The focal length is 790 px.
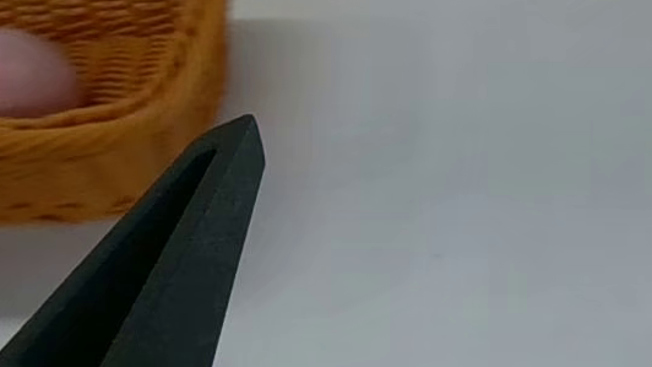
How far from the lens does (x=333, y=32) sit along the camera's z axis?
44.2 centimetres

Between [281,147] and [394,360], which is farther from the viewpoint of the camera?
[281,147]

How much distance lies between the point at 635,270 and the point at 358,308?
110mm

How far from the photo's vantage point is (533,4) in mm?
427

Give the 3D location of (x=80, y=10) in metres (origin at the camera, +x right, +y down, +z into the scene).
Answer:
(-0.127, -0.092, 0.455)

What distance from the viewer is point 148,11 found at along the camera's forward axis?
44.8 centimetres

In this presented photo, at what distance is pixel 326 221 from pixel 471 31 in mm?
144

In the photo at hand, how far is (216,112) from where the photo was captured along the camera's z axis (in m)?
0.406

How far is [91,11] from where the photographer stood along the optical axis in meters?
0.454

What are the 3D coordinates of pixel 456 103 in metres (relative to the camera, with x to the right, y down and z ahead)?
(0.065, -0.039, 0.383)

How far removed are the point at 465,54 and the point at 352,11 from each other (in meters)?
0.078

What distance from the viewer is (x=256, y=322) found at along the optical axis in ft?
1.054

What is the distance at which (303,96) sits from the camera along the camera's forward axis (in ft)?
1.343

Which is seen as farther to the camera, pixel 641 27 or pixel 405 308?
pixel 641 27

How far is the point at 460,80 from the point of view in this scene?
0.395m

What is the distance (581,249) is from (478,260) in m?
0.042

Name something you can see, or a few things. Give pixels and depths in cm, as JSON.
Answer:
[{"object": "peach", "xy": [3, 74], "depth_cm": 39.6}]

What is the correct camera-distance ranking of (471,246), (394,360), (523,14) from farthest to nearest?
(523,14)
(471,246)
(394,360)
